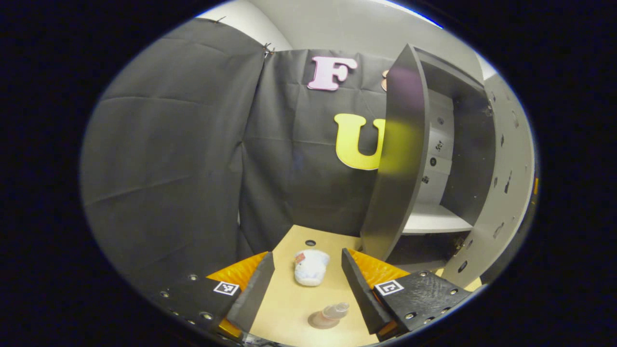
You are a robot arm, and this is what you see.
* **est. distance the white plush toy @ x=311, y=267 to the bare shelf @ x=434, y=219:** 18 in.
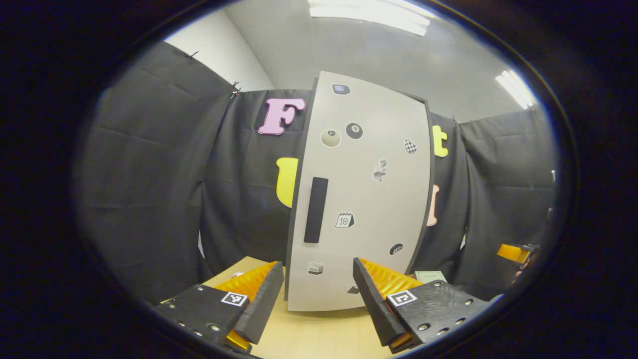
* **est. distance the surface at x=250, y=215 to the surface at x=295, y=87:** 107 in.
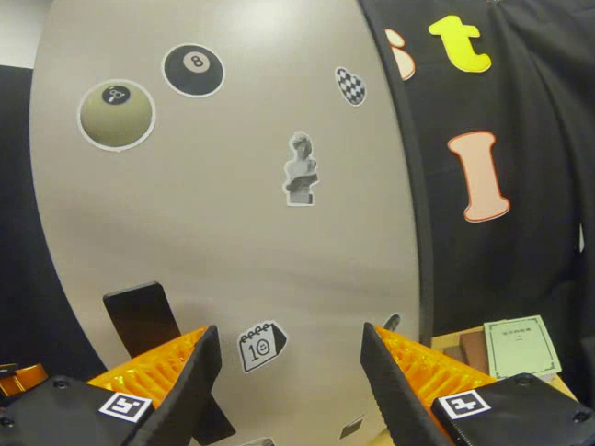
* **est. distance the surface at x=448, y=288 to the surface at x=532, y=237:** 13 in.
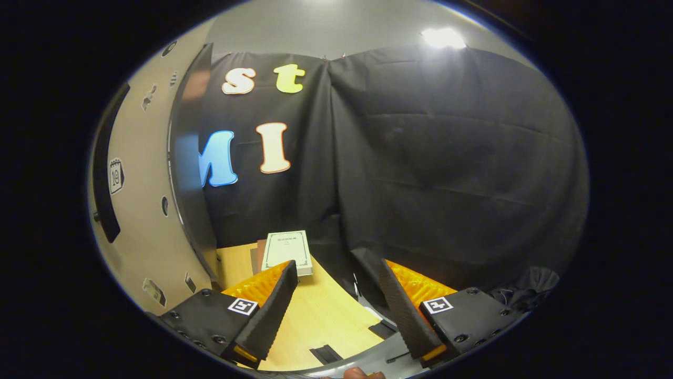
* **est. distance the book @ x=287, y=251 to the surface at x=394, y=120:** 29 in.
